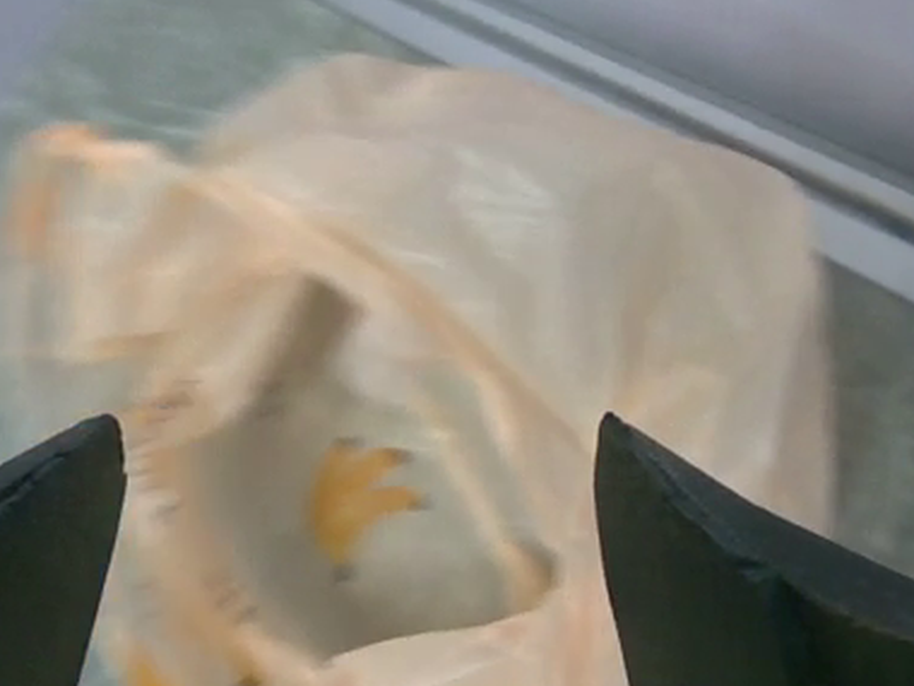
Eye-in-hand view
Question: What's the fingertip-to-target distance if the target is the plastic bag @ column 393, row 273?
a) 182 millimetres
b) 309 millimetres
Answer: a

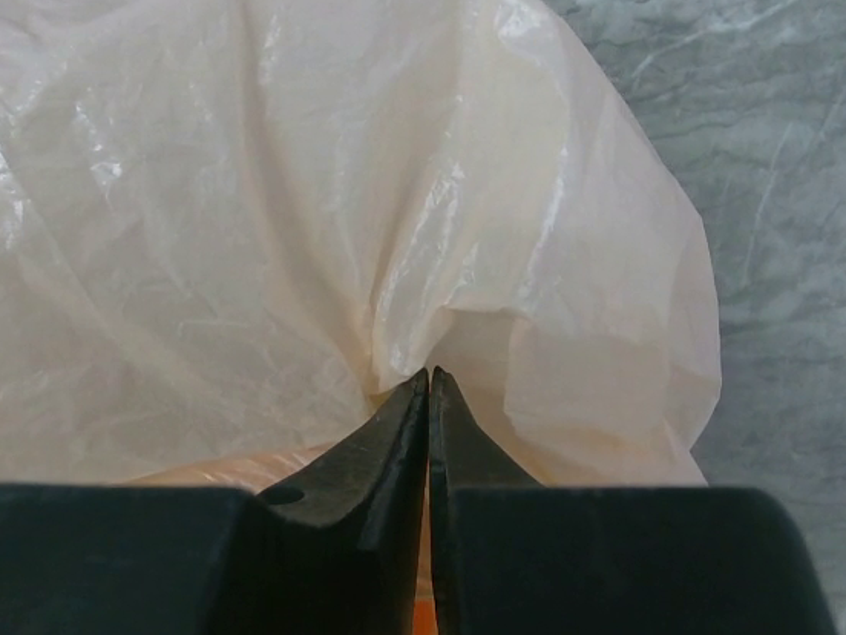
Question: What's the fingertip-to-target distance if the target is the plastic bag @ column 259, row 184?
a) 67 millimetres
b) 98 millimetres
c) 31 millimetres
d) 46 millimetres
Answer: b

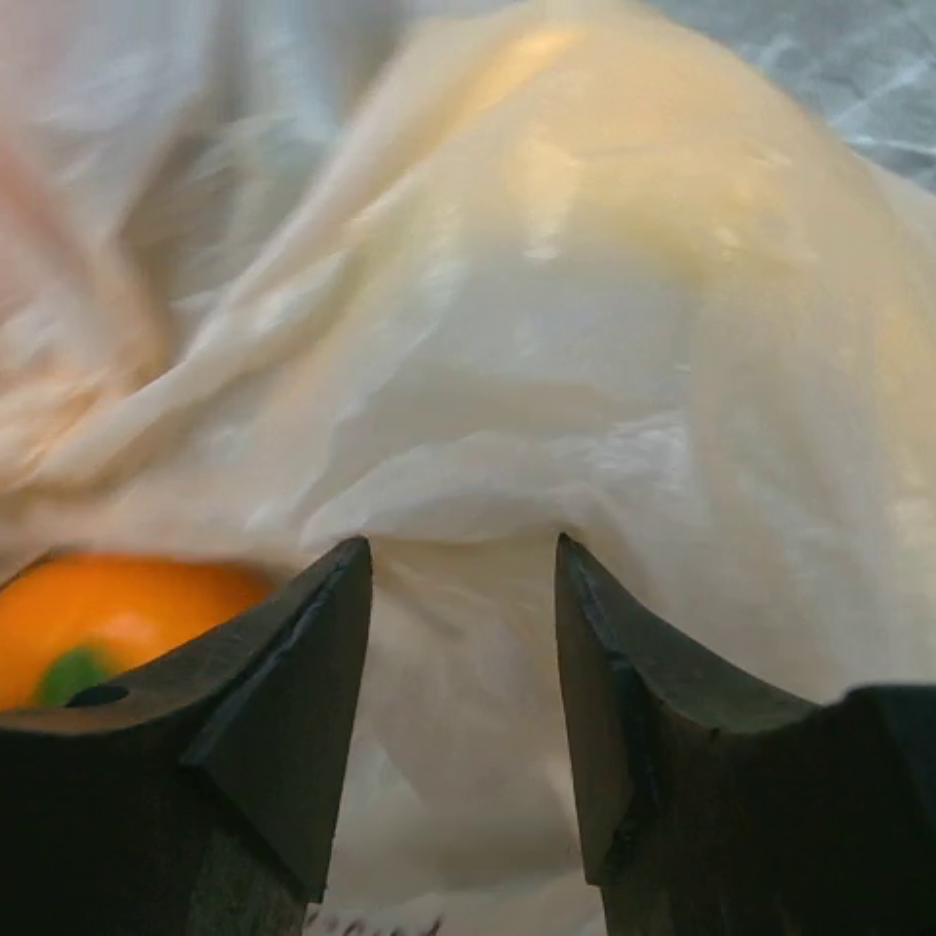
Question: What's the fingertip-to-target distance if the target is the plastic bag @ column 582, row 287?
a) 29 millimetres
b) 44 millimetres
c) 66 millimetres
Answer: c

